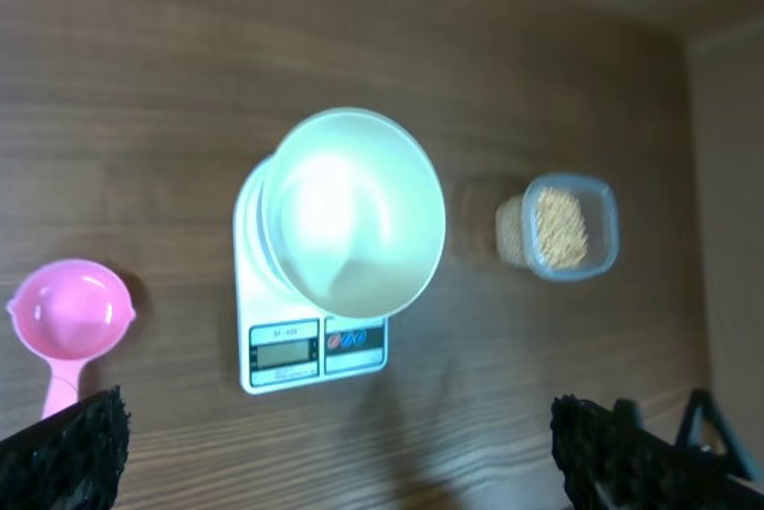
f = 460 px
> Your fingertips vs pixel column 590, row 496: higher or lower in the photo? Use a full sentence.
The fingertips are higher in the photo.
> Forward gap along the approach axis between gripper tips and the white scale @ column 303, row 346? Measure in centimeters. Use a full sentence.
Along the tool axis, the white scale @ column 303, row 346 sits beyond the tool tip by 27.2 centimeters.
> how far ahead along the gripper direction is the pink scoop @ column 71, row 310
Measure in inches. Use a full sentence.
Measured along the approach axis, the fingertips are short of the pink scoop @ column 71, row 310 by 8.8 inches.
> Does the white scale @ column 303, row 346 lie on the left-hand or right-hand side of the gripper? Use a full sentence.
To line up with the white scale @ column 303, row 346, the gripper must shift left.
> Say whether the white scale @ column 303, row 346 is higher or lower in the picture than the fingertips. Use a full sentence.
In the picture, the white scale @ column 303, row 346 appears higher than the fingertips.
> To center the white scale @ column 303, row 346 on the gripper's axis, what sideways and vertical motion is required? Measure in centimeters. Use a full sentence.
The alignment correction needed for the white scale @ column 303, row 346 in the gripper frame is 4.4 centimeters left and 18.8 centimeters down.
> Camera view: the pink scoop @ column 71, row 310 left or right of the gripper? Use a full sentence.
Relative to the end effector, the pink scoop @ column 71, row 310 falls on the left.
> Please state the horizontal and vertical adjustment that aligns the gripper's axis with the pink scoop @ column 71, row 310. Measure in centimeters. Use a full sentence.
To line the gripper up with the pink scoop @ column 71, row 310 in its own frame, it should move 21.4 centimeters left and 11.9 centimeters down.
